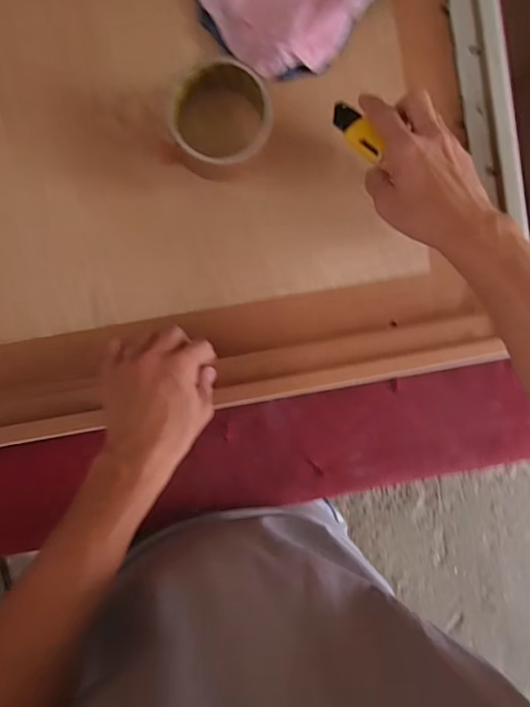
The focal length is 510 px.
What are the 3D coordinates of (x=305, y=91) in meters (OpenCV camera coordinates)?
(0.036, -0.228, 0.444)

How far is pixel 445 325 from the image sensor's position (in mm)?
485

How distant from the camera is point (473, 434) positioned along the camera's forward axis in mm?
511

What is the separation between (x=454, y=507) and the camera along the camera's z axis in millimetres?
1368

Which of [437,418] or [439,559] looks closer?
[437,418]

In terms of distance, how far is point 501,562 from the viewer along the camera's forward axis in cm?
139.9

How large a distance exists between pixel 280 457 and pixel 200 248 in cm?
21.8

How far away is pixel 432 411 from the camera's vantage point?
20.06 inches

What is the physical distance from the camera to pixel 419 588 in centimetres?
135.8

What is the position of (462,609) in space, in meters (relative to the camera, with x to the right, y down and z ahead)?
(0.542, 0.703, 1.385)

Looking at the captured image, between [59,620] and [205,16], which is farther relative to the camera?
[205,16]

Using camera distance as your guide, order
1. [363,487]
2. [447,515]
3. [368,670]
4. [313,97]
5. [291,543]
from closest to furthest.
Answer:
1. [368,670]
2. [291,543]
3. [313,97]
4. [363,487]
5. [447,515]

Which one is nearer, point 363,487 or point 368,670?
point 368,670

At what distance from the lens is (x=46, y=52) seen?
0.447m

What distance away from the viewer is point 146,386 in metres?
0.379

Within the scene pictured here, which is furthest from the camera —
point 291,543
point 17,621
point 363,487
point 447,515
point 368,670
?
point 447,515

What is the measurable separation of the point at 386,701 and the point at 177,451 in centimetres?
20.8

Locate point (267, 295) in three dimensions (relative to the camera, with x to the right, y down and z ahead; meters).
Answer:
(0.002, -0.054, 0.471)

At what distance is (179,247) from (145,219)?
0.040 m

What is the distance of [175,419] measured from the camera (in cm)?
37.5

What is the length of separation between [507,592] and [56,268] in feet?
4.873

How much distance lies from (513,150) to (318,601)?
414 mm

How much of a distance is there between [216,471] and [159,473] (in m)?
0.137
